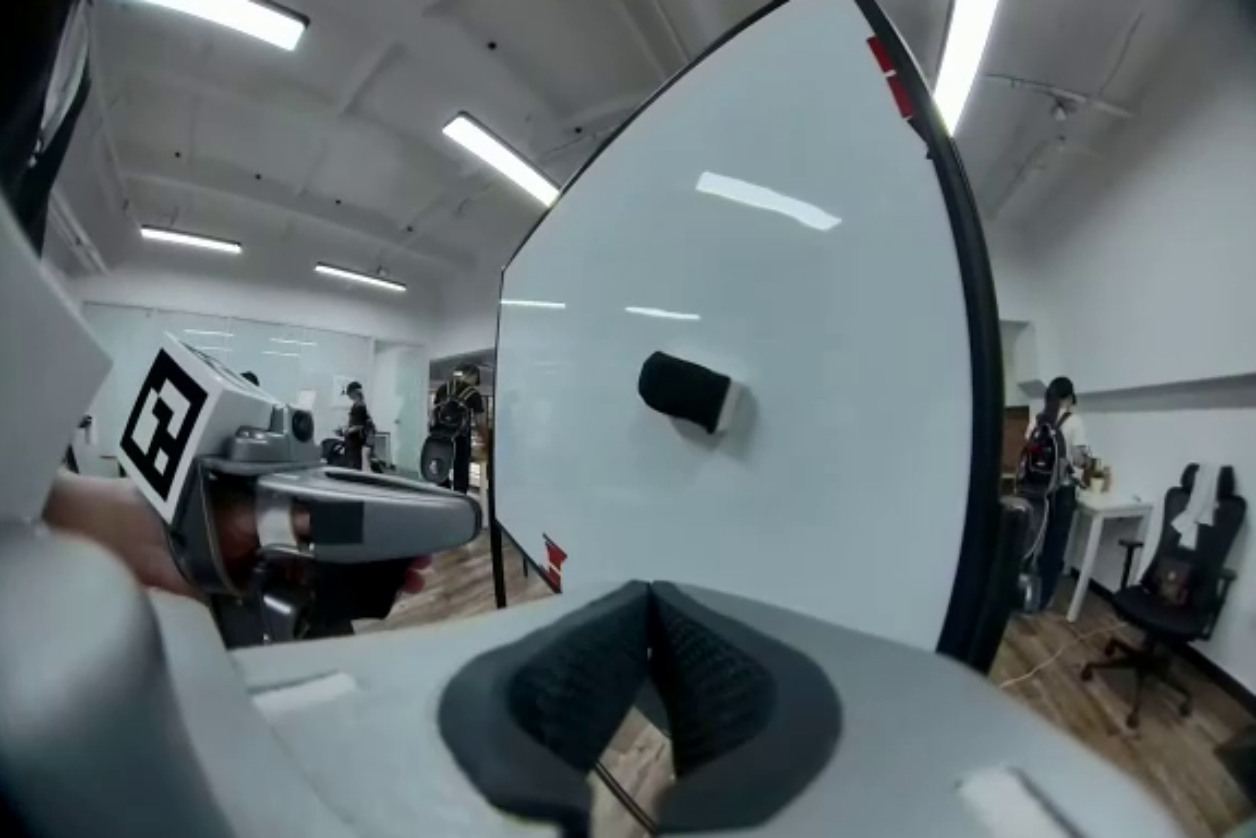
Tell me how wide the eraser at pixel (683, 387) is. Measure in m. It's about 0.06 m across.
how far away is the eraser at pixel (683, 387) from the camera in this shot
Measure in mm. It's 314 mm away.
